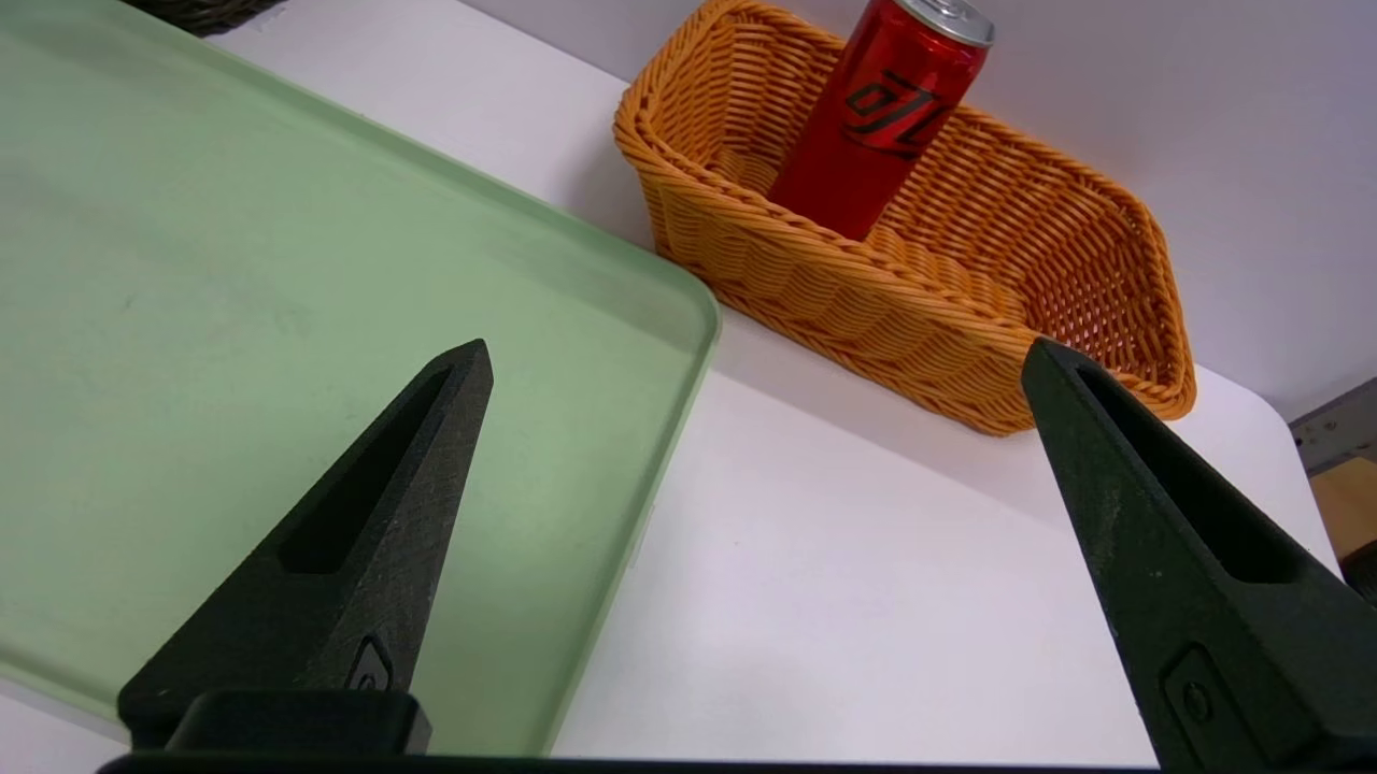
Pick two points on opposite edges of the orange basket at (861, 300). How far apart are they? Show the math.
Actual size: about 29.3 cm
Opposite edges: (626, 91), (1195, 386)
Size in pixels = sqrt((1195 - 626)^2 + (386 - 91)^2) = 641 px
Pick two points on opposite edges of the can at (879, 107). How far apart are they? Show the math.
Actual size: about 5.4 cm
Opposite edges: (828, 80), (935, 138)
Size in pixels = sqrt((935 - 828)^2 + (138 - 80)^2) = 122 px
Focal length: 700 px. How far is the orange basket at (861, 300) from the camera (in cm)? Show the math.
Depth = focal length * actual size / size in pixels = 700 * 29.3 / 641 = 32.0 cm
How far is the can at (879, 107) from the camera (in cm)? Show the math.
Depth = focal length * actual size / size in pixels = 700 * 5.4 / 122 = 31.0 cm
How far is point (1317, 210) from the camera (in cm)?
41.0
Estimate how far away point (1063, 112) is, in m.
0.41
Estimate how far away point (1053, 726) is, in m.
0.29
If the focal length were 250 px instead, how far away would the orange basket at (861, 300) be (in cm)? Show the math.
Depth = focal length * actual size / size in pixels = 250 * 29.3 / 641 = 11.4 cm
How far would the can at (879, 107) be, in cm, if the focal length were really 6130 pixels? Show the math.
Depth = focal length * actual size / size in pixels = 6130 * 5.4 / 122 = 271.3 cm
